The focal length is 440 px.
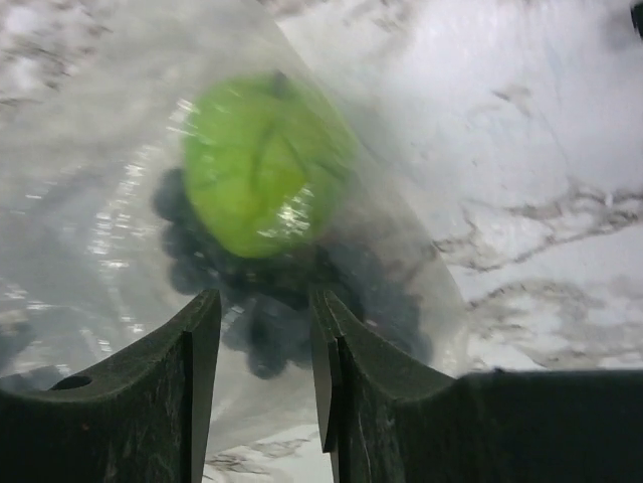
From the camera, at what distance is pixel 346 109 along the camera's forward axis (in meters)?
0.199

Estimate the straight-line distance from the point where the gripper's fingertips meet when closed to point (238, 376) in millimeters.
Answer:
128

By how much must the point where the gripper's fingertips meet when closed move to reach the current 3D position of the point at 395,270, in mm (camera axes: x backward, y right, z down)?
(-70, 55, -5)

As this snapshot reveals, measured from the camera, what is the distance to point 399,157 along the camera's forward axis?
0.201m

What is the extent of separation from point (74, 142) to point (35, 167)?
33 millimetres

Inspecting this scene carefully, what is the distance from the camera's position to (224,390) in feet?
0.860

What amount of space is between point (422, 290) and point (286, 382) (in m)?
0.096

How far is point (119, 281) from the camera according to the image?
25.2cm

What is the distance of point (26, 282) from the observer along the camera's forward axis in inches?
10.64

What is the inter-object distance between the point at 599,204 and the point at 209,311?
169 mm

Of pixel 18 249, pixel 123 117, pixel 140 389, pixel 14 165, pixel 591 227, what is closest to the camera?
pixel 140 389

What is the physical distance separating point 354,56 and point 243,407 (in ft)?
0.672

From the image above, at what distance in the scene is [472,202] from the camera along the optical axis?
0.202 meters

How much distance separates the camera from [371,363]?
0.279 ft

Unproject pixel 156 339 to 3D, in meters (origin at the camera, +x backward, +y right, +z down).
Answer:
(-0.095, -0.037, 0.022)

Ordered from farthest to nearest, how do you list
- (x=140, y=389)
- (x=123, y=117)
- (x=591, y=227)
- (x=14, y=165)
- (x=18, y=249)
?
(x=18, y=249)
(x=14, y=165)
(x=123, y=117)
(x=591, y=227)
(x=140, y=389)

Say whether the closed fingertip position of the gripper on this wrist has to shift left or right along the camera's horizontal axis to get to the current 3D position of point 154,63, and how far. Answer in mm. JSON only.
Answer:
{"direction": "left", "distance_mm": 63}

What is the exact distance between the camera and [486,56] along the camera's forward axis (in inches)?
7.20

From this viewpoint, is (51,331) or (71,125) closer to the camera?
(71,125)

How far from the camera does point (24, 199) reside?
9.68 inches

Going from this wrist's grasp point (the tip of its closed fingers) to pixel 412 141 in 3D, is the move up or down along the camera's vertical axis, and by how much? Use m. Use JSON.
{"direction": "up", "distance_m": 0.064}

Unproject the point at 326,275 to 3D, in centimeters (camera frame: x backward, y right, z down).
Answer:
(-22.0, 0.2, 1.7)

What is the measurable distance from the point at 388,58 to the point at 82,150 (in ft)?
0.547

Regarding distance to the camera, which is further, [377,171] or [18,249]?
[18,249]

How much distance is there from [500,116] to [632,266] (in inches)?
3.43

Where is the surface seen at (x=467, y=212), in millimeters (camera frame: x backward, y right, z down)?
(-204, 66, -13)
